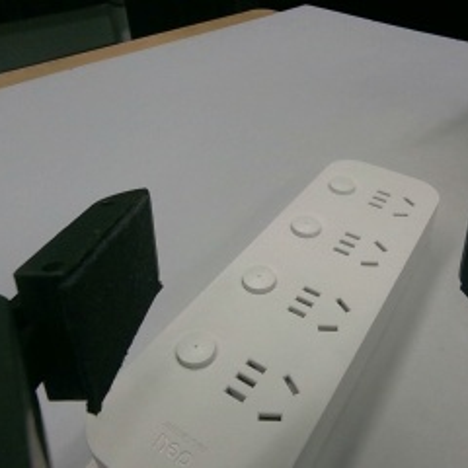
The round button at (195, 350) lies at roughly 158 millimetres from the camera.
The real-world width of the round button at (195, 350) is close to 15 millimetres.
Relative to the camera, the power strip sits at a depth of 146 millimetres.
